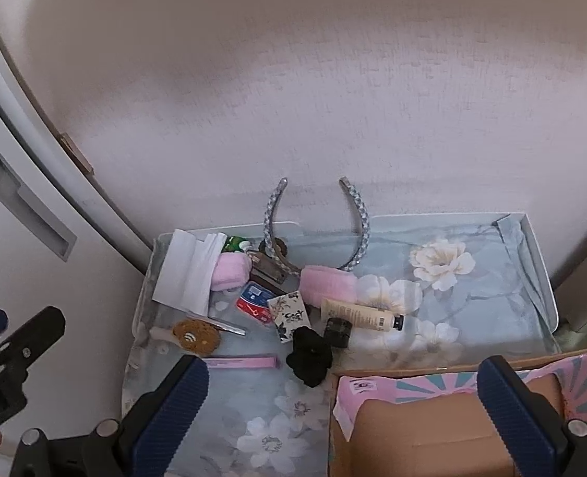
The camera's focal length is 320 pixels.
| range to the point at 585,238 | 424 millimetres. |
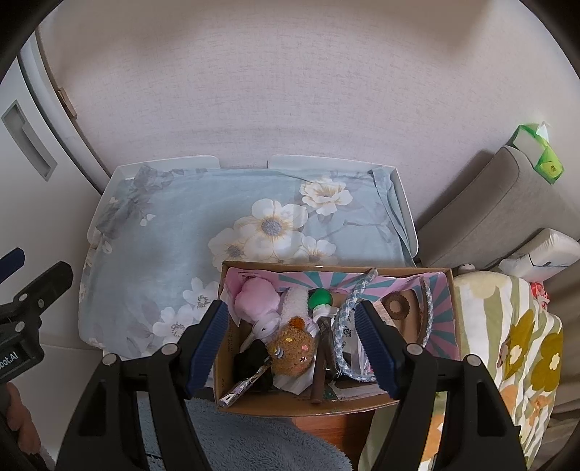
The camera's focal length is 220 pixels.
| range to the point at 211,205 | 389 millimetres. |
